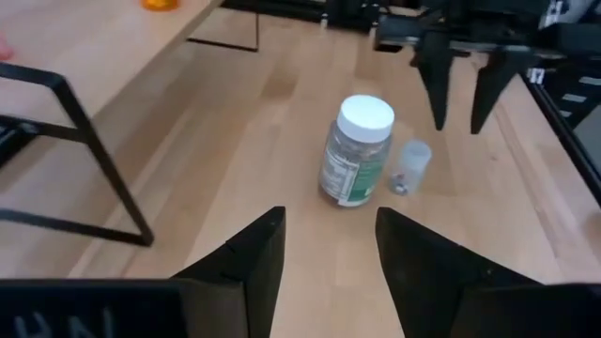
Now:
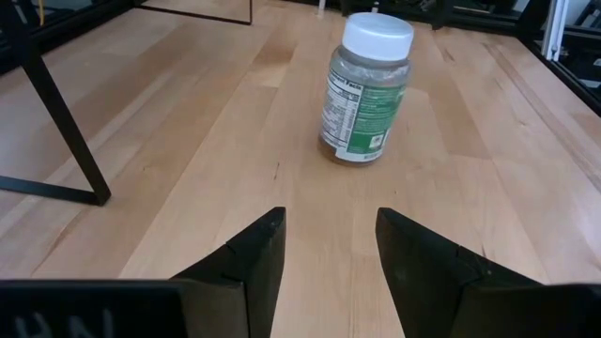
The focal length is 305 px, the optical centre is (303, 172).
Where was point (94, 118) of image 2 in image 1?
[132, 163]
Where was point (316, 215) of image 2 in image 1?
[310, 252]
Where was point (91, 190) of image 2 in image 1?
[139, 232]
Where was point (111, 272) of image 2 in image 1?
hidden
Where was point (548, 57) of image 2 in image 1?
[533, 80]
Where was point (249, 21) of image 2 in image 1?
[256, 47]
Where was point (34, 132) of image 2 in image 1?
[88, 179]
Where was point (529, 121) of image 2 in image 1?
[498, 155]
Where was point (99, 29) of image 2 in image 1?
hidden
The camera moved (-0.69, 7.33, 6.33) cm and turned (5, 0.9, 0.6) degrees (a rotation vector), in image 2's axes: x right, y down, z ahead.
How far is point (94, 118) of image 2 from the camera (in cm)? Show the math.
In image 1: (132, 163)
Lens distortion: small
Without the rotation = (132, 163) rotated by (-5, -0.9, -0.6) degrees = (125, 192)
Parallax in y = 192 - 118 = 74 px
Pixels from centre = 192 - 172 = 20 px
Depth = (focal length × move down - pixels from centre × move ahead) / parallax = (305 × 7.33 - 20 × 6.33) / 74 = (2235.65 - 126.6) / 74 = 2109.05 / 74 = 28.5 cm
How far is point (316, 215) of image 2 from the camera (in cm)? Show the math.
In image 1: (310, 252)
Lens distortion: small
Without the rotation = (310, 252) rotated by (-5, -0.9, -0.6) degrees = (306, 281)
Parallax in y = 281 - 215 = 66 px
Pixels from centre = 281 - 172 = 109 px
Depth = (focal length × move down - pixels from centre × move ahead) / parallax = (305 × 7.33 - 109 × 6.33) / 66 = (2235.65 - 689.97) / 66 = 1545.68 / 66 = 23.4 cm
